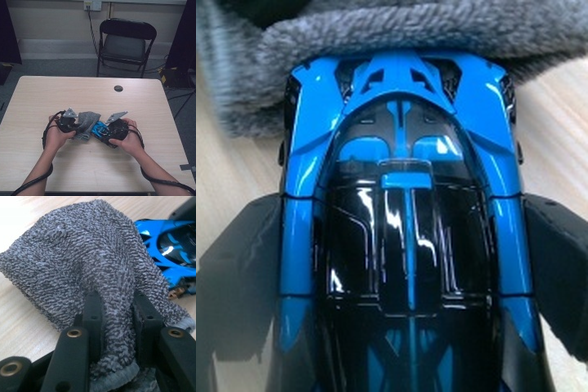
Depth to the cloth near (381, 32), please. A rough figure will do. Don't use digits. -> four inches
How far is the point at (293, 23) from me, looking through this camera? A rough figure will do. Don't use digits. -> four inches
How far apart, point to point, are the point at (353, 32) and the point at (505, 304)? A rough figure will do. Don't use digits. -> three inches
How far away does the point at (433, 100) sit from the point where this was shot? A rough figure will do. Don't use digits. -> four inches
